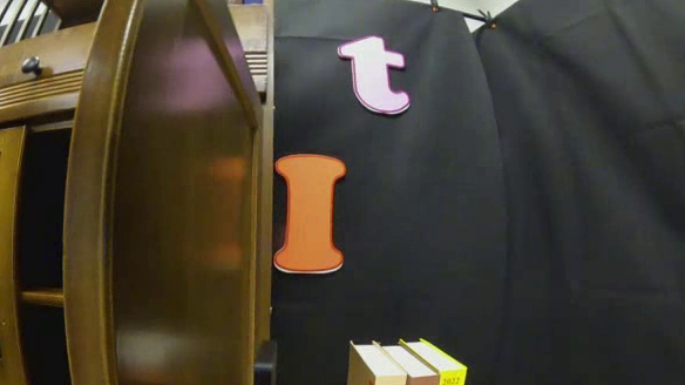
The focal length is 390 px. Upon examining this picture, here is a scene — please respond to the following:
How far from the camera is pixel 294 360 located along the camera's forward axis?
0.836 metres

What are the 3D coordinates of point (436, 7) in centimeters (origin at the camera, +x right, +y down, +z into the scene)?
(38.2, -77.2, 119.7)

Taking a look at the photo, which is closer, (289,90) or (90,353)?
(90,353)

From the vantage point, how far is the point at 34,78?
1.132 feet

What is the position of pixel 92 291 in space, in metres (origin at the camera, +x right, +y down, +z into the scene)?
(-0.074, 0.032, 0.090)

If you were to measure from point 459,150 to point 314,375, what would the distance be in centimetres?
79.6

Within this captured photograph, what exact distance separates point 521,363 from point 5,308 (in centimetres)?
113.1

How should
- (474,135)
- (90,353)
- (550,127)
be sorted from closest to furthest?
(90,353) < (550,127) < (474,135)

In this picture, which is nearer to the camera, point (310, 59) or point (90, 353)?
point (90, 353)

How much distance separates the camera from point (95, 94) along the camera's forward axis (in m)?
0.103

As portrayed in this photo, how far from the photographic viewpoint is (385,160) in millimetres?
998

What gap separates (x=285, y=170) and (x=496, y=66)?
32.84 inches

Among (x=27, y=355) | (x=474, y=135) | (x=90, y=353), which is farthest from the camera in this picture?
(x=474, y=135)

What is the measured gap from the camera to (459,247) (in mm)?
981

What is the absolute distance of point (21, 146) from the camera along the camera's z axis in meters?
0.327

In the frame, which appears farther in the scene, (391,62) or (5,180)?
(391,62)

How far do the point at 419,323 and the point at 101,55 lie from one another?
0.964 meters

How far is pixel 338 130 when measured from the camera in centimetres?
99.1

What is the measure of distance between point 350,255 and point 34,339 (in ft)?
2.390

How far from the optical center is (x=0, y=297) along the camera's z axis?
0.287 metres

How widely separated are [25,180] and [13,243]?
0.092 meters

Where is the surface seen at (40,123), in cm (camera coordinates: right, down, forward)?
(-35.0, -11.7, 34.1)

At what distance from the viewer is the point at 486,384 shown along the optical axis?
2.997 feet
